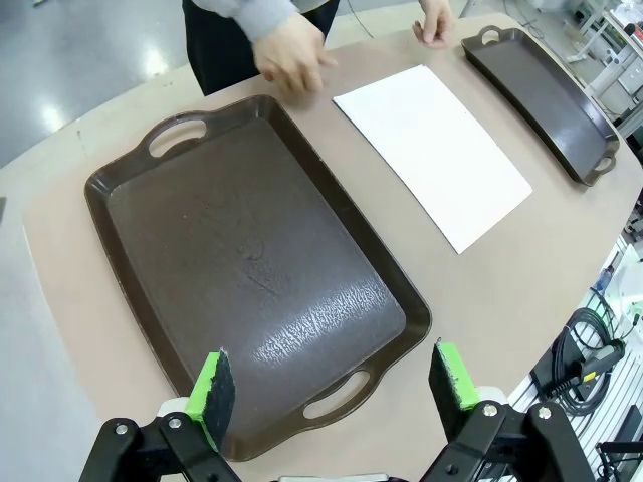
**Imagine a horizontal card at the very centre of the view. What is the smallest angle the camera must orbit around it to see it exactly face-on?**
23°

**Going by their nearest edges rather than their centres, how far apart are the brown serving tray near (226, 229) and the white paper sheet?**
4 in

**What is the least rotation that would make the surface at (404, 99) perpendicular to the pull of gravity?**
0°

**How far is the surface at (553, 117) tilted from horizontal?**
0°

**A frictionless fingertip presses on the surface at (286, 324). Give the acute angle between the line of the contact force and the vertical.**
1°

